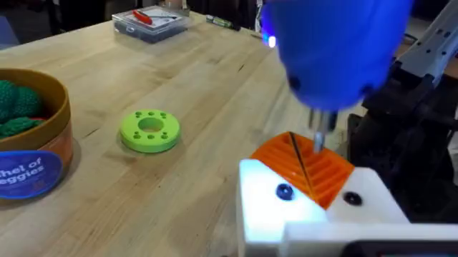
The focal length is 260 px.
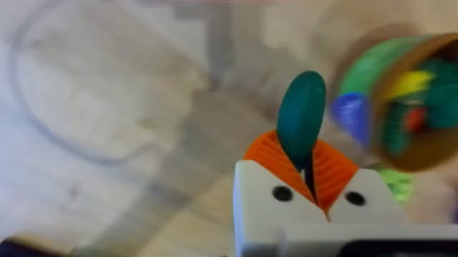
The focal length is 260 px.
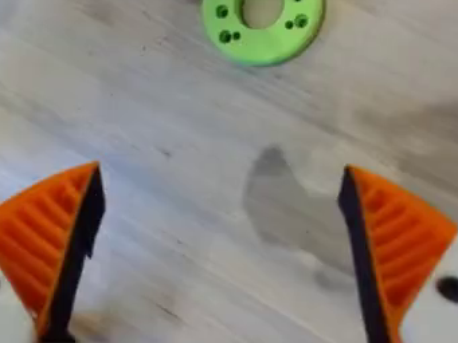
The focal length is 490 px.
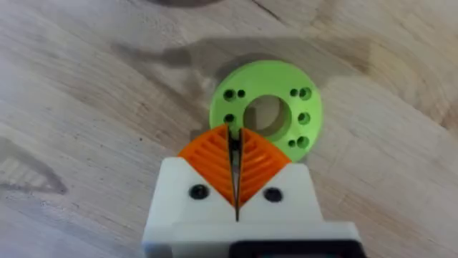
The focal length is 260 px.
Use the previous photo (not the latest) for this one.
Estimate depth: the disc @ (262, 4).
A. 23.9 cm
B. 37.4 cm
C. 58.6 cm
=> B
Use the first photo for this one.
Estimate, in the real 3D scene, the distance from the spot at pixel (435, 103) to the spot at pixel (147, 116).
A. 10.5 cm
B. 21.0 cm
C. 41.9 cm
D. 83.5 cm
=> C
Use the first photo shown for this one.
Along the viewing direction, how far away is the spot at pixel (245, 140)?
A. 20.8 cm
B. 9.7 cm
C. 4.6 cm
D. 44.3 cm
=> D
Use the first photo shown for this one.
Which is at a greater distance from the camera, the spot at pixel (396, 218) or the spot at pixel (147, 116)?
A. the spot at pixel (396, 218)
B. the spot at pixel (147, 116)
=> B
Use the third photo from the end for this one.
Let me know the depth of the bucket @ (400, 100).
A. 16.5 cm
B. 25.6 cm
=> B
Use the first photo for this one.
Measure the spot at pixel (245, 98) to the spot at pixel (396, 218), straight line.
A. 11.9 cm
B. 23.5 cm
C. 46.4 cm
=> C
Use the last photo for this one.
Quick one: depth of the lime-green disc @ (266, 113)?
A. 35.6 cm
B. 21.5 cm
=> B
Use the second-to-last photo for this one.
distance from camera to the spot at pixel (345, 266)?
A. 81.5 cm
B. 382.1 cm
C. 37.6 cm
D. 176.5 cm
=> C
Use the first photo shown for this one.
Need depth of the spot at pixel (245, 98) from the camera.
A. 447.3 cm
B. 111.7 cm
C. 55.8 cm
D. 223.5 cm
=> C
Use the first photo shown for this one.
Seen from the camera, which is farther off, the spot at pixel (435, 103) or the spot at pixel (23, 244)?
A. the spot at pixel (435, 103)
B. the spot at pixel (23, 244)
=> A
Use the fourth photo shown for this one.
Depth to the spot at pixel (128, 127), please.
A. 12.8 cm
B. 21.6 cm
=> B
